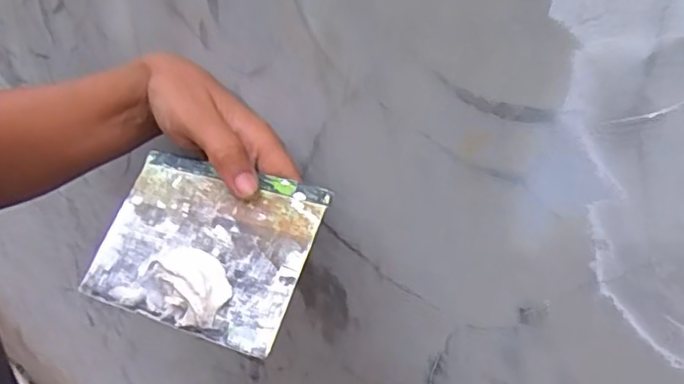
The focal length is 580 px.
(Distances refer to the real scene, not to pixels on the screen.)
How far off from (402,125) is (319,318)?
0.18 m

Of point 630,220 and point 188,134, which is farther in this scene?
point 188,134

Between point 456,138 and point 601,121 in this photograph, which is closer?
point 601,121

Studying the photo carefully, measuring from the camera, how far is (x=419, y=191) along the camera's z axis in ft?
0.97

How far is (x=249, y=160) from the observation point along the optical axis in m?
0.31

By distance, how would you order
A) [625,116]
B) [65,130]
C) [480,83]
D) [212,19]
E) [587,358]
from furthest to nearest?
[65,130], [212,19], [587,358], [480,83], [625,116]

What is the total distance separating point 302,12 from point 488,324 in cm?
18.6

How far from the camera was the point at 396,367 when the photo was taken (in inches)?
14.90

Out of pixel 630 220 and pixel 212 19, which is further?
pixel 212 19

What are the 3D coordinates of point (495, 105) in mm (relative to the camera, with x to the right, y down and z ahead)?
(63, -36, 242)

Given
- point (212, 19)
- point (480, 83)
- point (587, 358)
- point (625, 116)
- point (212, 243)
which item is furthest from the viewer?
point (212, 19)

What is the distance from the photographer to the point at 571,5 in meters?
0.20

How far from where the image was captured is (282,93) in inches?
13.06

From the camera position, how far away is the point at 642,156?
21.2 cm

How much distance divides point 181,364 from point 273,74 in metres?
0.45

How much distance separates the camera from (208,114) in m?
0.31

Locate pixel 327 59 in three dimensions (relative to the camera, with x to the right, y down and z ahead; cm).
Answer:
(-0.7, -6.7, 29.3)

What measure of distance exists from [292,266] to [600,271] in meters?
0.14

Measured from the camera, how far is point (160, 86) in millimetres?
331

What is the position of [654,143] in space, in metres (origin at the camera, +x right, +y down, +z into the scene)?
(0.111, -0.017, 0.207)

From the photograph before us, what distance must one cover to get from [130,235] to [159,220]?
18mm

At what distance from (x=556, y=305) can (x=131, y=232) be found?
22.3 centimetres

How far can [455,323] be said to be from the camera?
32.0cm
